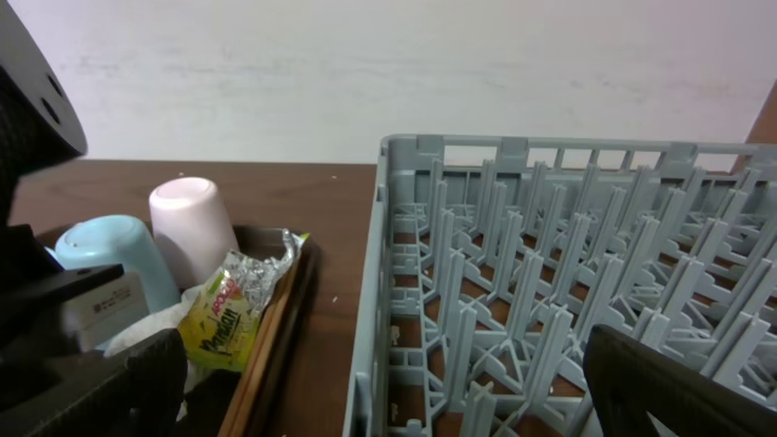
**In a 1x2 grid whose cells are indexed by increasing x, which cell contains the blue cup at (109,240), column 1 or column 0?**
column 0

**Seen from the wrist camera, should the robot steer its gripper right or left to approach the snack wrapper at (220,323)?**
left

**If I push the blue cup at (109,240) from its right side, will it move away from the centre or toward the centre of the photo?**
away from the centre

